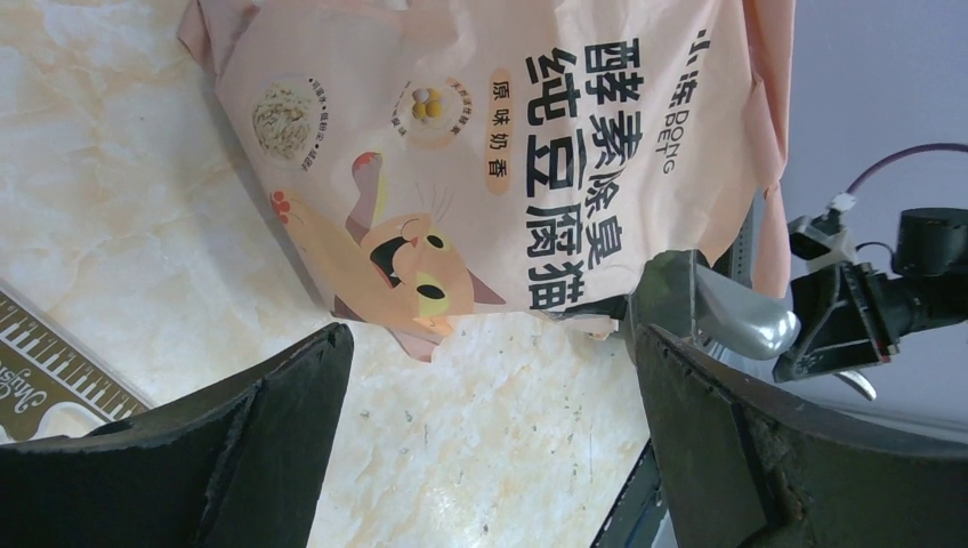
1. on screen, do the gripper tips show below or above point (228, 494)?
In the image, the gripper tips are above point (228, 494).
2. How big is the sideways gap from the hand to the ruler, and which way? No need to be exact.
From here, 19 cm to the left.
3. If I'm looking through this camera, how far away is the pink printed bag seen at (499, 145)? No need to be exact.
It's 21 cm away.
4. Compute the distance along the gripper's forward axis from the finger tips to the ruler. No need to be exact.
The ruler: 2 cm.
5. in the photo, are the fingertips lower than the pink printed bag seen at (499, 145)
Yes.
